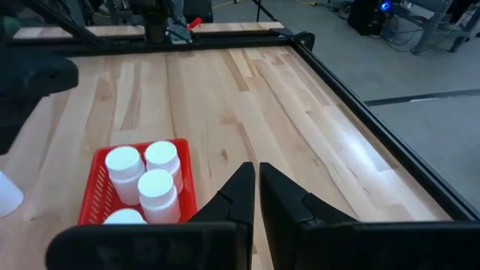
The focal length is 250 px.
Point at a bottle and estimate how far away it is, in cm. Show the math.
Pixel: (157, 188)
Opposite edges: (139, 200), (176, 193)
Span in pixels = sqrt((176 - 139)^2 + (200 - 193)^2) = 38 px
Real span ≈ 3.7 cm
Distance from the camera = focal length * real span / span in pixels = 250 * 3.7 / 38 = 24.3 cm
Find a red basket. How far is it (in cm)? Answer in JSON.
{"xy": [100, 203], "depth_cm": 27.8}
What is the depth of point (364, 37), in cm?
311.6
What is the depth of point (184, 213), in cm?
29.5
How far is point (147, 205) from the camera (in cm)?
25.1
